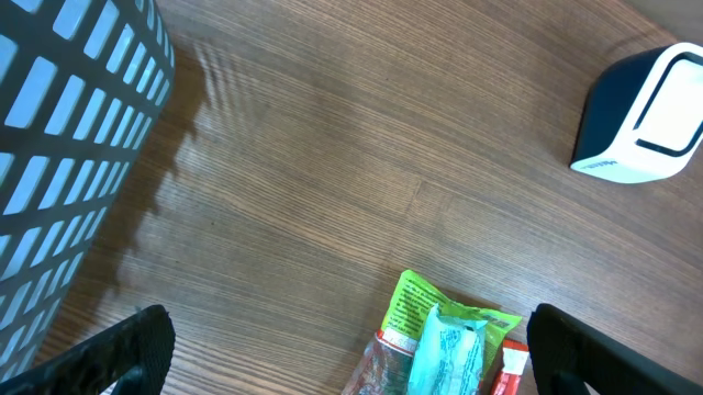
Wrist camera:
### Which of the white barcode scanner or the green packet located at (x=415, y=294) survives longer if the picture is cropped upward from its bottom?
The white barcode scanner

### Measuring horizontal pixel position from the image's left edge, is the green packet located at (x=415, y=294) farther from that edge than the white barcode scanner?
No

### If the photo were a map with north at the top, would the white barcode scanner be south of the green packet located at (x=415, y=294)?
No

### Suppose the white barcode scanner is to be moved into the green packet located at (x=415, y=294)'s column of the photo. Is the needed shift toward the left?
Yes

